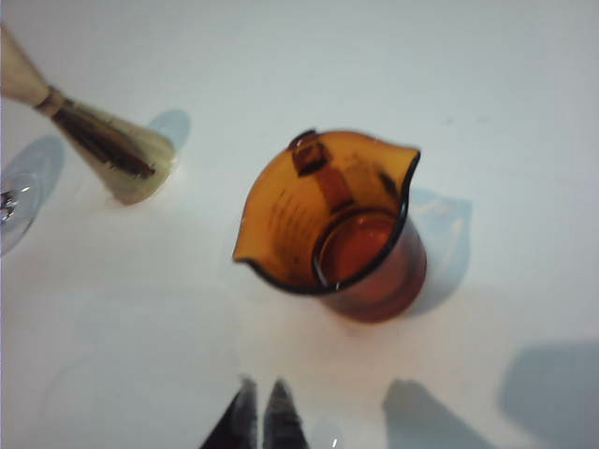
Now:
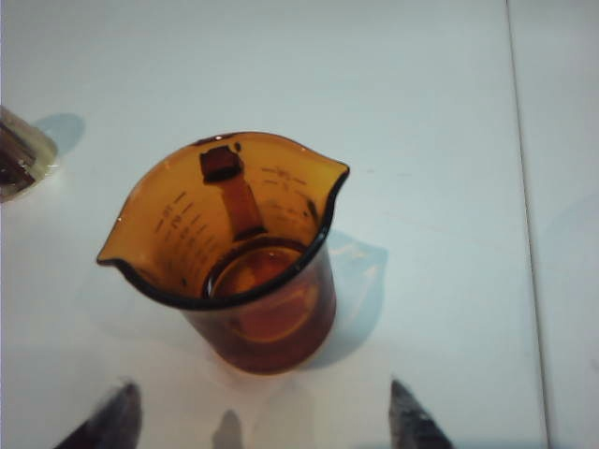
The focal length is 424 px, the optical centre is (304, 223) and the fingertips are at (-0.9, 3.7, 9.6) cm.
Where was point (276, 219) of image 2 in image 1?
[362, 193]
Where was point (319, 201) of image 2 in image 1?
[397, 181]
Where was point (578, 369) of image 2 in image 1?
out of view
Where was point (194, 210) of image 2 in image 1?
[294, 200]
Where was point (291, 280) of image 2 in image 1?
[383, 260]
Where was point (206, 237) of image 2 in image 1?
[307, 218]
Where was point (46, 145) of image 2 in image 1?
[164, 144]
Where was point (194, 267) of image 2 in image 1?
[302, 245]
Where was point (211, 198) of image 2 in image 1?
[306, 187]
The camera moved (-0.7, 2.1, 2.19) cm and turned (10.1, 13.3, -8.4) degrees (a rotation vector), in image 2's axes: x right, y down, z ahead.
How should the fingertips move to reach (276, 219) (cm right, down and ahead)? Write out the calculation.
In image 1: (362, 193)
Lens distortion: small
Corrected for the turn = (362, 193) rotated by (-10.1, -13.3, 8.4) degrees = (261, 270)
Parallax in y = 270 - 219 = 51 px
Pixels from centre = 270 - 223 = 47 px
Depth = (focal length * move down - pixels from centre * move ahead) / parallax = (424 * 2.1 - 47 * 2.19) / 51 = (890.4 - 102.93) / 51 = 787.47 / 51 = 15.4 cm
Right of the camera = (x - centre x) * depth / focal length = (276 - 304) * 15.4 / 424 = -1.0 cm
Down from the camera = (y - centre y) * depth / focal length = (219 - 223) * 15.4 / 424 = -0.1 cm
Offset = (right, down, depth) - fingertips = (-1.0, -0.1, 15.4) - (-0.9, 3.7, 9.6) = (-0.1, -3.8, 5.8) cm
Between the fingers? no
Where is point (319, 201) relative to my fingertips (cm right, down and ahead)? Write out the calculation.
In image 1: (397, 181)
Lens distortion: small
Corrected for the turn = (397, 181) rotated by (-10.1, -13.3, 8.4) degrees = (297, 263)
Parallax in y = 263 - 201 = 62 px
Pixels from centre = 263 - 223 = 40 px
Depth = (focal length * move down - pixels from centre * move ahead) / parallax = (424 * 2.1 - 40 * 2.19) / 62 = (890.4 - 87.6) / 62 = 802.8 / 62 = 12.9 cm
Right of the camera = (x - centre x) * depth / focal length = (319 - 304) * 12.9 / 424 = 0.5 cm
Down from the camera = (y - centre y) * depth / focal length = (201 - 223) * 12.9 / 424 = -0.7 cm
Offset = (right, down, depth) - fingertips = (0.5, -0.7, 12.9) - (-0.9, 3.7, 9.6) = (1.4, -4.4, 3.3) cm
Between the fingers? no
